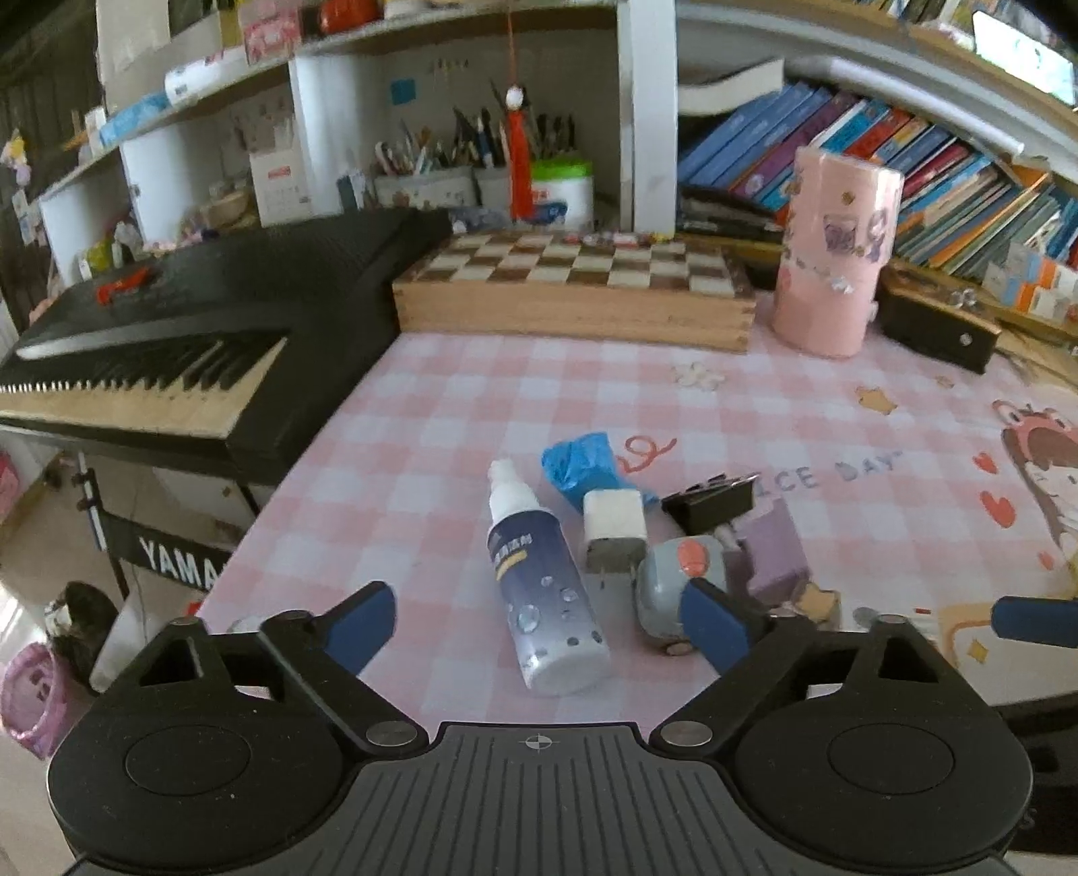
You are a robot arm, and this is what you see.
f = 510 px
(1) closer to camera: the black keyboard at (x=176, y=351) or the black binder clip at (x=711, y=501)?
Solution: the black binder clip
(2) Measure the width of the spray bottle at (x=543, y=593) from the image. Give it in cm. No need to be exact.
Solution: about 3 cm
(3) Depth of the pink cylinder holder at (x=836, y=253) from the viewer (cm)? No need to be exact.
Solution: about 30 cm
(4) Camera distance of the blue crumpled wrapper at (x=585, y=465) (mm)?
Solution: about 225 mm
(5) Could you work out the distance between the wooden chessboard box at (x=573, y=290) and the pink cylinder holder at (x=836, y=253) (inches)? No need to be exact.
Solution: about 8 in
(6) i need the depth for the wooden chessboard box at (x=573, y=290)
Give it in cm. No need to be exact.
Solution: about 35 cm
